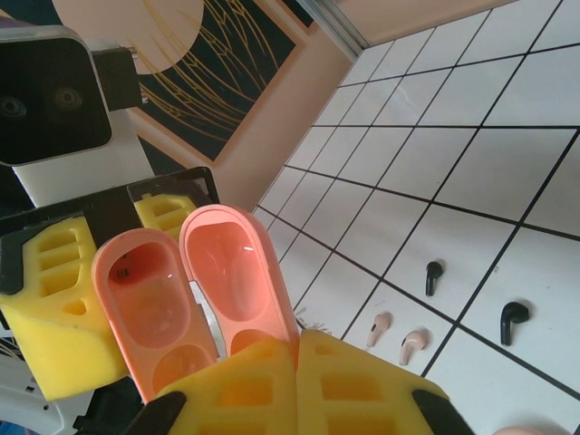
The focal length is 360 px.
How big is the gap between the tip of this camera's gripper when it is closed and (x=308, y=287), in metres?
0.384

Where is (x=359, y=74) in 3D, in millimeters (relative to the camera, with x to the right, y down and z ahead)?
(138, -290, 707)

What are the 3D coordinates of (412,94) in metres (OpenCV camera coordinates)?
(0.182, -0.187, 0.525)

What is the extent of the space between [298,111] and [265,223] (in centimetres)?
28.7

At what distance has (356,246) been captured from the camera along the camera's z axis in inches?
17.44

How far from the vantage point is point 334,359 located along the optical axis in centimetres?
7.5

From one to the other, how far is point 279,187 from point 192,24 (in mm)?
351

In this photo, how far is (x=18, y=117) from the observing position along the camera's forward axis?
122 mm

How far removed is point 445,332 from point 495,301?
0.155ft

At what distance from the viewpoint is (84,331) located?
0.086 m

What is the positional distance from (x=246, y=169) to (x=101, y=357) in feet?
2.331

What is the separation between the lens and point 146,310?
92 millimetres

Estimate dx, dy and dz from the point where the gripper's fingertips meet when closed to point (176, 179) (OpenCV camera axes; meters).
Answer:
(-0.051, -0.052, 0.061)

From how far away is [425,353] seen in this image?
0.994ft

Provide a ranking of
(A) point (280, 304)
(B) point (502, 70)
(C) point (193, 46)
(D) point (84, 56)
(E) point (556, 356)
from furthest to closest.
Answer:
1. (C) point (193, 46)
2. (B) point (502, 70)
3. (E) point (556, 356)
4. (D) point (84, 56)
5. (A) point (280, 304)

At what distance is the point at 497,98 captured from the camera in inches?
15.55

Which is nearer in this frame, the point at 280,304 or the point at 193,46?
the point at 280,304

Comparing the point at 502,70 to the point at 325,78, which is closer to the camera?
the point at 502,70

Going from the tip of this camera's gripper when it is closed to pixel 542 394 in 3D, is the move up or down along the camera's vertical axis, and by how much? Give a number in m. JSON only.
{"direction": "down", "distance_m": 0.078}

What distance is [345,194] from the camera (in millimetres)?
521

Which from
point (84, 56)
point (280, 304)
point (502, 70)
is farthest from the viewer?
point (502, 70)

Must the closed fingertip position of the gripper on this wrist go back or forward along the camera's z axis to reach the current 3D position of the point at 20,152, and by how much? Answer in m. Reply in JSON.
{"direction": "forward", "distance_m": 0.035}

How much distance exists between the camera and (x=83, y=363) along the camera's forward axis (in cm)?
8.9

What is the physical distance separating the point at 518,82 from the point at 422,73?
174 mm

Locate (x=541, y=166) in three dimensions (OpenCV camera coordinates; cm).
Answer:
(22.3, -4.9, 31.3)

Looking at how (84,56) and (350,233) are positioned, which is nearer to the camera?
(84,56)

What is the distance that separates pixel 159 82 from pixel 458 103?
0.531m
